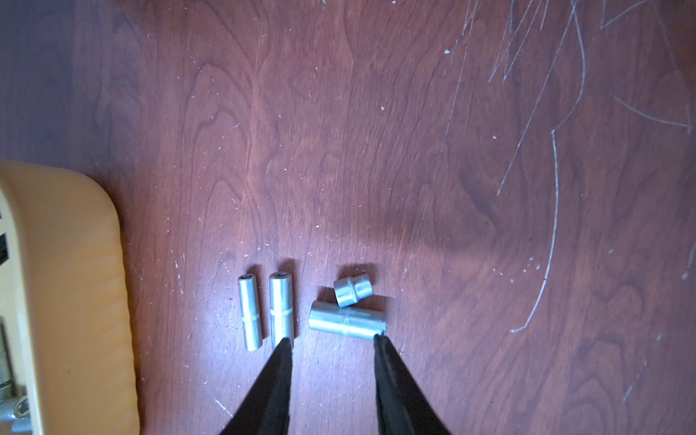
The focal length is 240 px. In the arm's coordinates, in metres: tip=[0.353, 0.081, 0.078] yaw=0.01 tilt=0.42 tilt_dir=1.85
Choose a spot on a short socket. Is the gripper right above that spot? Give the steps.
Short socket: at (353, 289)
Where the gripper would land: (350, 299)
Error right in the picture ≈ 0.001 m
Error up in the picture ≈ 0.006 m
Picture right, in the arm's axes = (cos(yaw), sin(yaw)) = (cos(0.01), sin(0.01)) = (1.000, 0.010)
Picture up, in the arm's axes = (-sin(yaw), cos(yaw)) = (-0.010, 1.000)
Move = error right × picture right + error up × picture up = 0.001 × (1.000, 0.010) + 0.006 × (-0.010, 1.000) = (0.001, 0.006) m
Goal = tip + move = (0.353, 0.081) + (0.001, 0.006) = (0.354, 0.087) m
Length of the move = √(0.001² + 0.006²) = 0.006 m
Lined up (within 0.02 m)? 0.006 < 0.02, so yes
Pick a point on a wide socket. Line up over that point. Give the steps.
Wide socket: at (346, 321)
Where the gripper would land: (350, 299)
Error right in the picture ≈ -0.003 m
Error up in the picture ≈ -0.013 m
Picture right, in the arm's axes = (cos(yaw), sin(yaw)) = (cos(0.01), sin(0.01)) = (1.000, 0.010)
Picture up, in the arm's axes = (-sin(yaw), cos(yaw)) = (-0.010, 1.000)
Move = error right × picture right + error up × picture up = -0.003 × (1.000, 0.010) + (-0.013) × (-0.010, 1.000) = (-0.003, -0.013) m
Goal = tip + move = (0.353, 0.081) + (-0.003, -0.013) = (0.350, 0.068) m
Length of the move = √((-0.003)² + (-0.013)²) = 0.013 m
Lined up before the move (within 0.02 m)? 0.013 < 0.02, so yes
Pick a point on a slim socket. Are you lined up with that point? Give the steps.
Slim socket: at (282, 305)
Where the gripper would land: (350, 299)
Error right in the picture ≈ -0.044 m
Error up in the picture ≈ -0.008 m
Picture right, in the arm's axes = (cos(yaw), sin(yaw)) = (cos(0.01), sin(0.01)) = (1.000, 0.010)
Picture up, in the arm's axes = (-sin(yaw), cos(yaw)) = (-0.010, 1.000)
Move = error right × picture right + error up × picture up = -0.044 × (1.000, 0.010) + (-0.008) × (-0.010, 1.000) = (-0.044, -0.008) m
Goal = tip + move = (0.353, 0.081) + (-0.044, -0.008) = (0.309, 0.073) m
Length of the move = √((-0.044)² + (-0.008)²) = 0.045 m
Lined up (within 0.02 m)? 0.045 ≥ 0.02, so no
